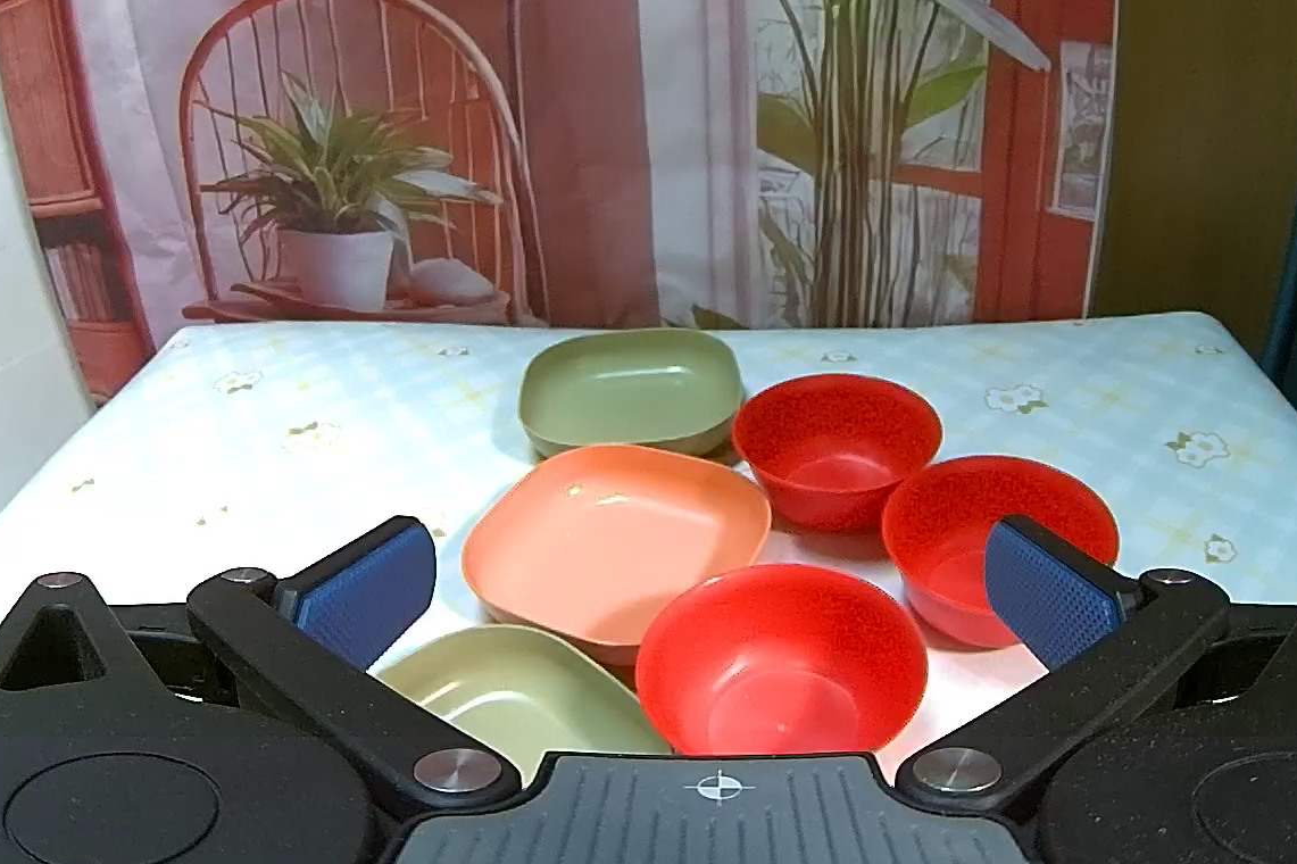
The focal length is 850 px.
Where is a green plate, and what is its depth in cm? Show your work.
Position in the image: (631, 391)
Edge pixels: (518, 396), (743, 390)
Size in the image = sqrt((743 - 518)**2 + (396 - 390)**2) = 225 px
Actual size ~ 15.3 cm
Depth = focal length * actual size / size in the image = 850 * 15.3 / 225 = 57.8 cm
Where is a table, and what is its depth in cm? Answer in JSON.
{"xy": [1205, 434], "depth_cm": 51.2}
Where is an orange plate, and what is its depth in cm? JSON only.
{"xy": [615, 538], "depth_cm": 46.2}
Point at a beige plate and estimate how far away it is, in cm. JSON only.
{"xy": [513, 691], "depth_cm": 36.0}
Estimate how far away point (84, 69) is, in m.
0.743
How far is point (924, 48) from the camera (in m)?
0.640
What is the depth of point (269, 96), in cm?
73.5
